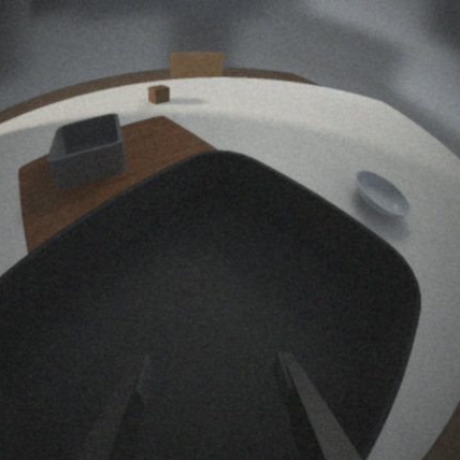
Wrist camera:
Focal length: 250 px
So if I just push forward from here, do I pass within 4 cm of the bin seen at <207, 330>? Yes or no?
yes
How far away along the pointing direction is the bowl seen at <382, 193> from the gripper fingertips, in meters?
About 0.229 m.
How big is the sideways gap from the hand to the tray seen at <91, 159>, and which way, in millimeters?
I'd say 139 mm left.
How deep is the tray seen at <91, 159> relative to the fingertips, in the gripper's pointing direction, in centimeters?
Close to 18.0 cm.
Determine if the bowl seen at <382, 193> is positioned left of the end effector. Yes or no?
no
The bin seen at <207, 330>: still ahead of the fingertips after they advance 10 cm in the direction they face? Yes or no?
no
